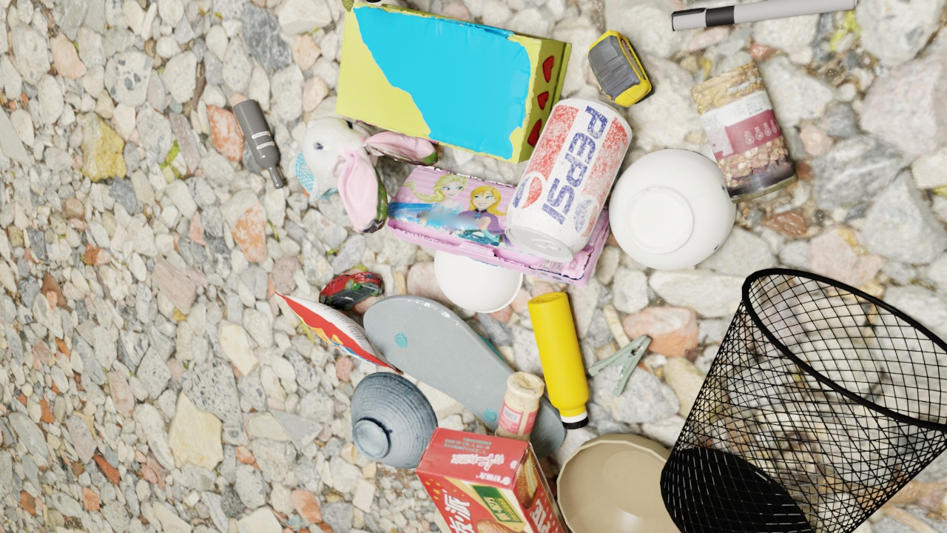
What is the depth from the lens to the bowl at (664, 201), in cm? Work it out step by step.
Edges: (608, 209), (735, 209)
Physical span parallel to the image plane ≈ 11.6 cm
Span in pixels = 735 − 608 = 127 px
Focal length ≈ 680 px
Depth = focal length × physical span ÷ span in pixels = 680 × 11.6 ÷ 127 = 62.1 cm
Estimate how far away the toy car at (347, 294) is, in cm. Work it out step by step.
Edges: (323, 304), (378, 275)
Physical span parallel to the image plane ≈ 7.7 cm
Span in pixels = √((378 − 323)² + (304 − 275)²) = 62 px
Depth = focal length × physical span ÷ span in pixels = 680 × 7.7 ÷ 62 = 84.5 cm
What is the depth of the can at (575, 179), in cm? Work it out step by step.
Edges: (602, 102), (533, 255)
Physical span parallel to the image plane ≈ 15.3 cm
Span in pixels = √((602 − 533)² + (255 − 102)²) = 168 px
Depth = focal length × physical span ÷ span in pixels = 680 × 15.3 ÷ 168 = 61.9 cm
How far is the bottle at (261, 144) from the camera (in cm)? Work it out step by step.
Edges: (242, 101), (280, 188)
Physical span parallel to the image plane ≈ 12.0 cm
Span in pixels = √((280 − 242)² + (188 − 101)²) = 95 px
Depth = focal length × physical span ÷ span in pixels = 680 × 12.0 ÷ 95 = 85.9 cm
